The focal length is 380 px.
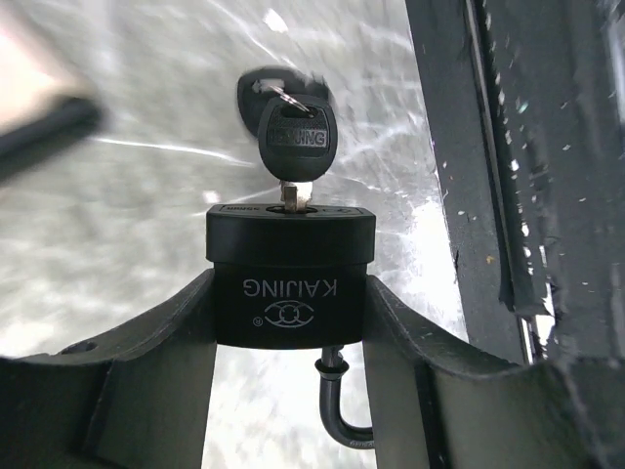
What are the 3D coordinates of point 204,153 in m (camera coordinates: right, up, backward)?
(-0.064, 0.049, -0.227)

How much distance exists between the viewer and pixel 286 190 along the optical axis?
0.435 ft

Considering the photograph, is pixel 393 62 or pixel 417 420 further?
pixel 393 62

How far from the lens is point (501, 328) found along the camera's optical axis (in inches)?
9.34

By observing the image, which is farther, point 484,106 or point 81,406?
point 484,106

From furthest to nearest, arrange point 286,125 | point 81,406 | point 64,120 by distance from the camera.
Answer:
point 64,120
point 286,125
point 81,406

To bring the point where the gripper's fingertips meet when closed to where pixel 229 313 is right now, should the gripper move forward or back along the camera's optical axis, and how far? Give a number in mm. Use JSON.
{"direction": "back", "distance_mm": 21}

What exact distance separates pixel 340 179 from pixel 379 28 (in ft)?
0.283

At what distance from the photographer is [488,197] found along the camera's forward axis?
0.743ft

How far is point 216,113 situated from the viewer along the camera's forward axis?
0.224 m

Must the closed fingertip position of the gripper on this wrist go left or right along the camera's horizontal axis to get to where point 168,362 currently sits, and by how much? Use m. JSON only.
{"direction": "left", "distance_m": 0.025}

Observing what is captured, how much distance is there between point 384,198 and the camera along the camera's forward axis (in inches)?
8.89

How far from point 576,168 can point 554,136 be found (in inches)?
0.89

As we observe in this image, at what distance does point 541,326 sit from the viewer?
9.08 inches

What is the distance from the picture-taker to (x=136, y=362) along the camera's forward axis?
6.8cm

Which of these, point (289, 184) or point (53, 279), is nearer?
point (289, 184)

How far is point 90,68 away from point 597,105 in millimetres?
291

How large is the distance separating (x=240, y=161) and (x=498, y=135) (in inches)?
5.93

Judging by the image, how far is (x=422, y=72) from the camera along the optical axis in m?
0.218

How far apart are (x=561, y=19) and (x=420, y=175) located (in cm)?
11.0

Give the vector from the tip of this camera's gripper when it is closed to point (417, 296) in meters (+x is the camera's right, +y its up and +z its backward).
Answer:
(0.071, -0.019, -0.084)

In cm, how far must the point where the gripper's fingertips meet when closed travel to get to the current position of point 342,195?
9.1

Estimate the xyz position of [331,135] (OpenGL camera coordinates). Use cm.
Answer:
(0.7, 3.4, -12.7)

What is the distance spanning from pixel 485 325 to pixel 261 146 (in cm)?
18.8

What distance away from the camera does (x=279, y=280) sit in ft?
0.411

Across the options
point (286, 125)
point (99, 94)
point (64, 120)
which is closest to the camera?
point (286, 125)

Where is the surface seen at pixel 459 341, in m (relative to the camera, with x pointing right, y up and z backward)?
(0.033, -0.024, -0.086)
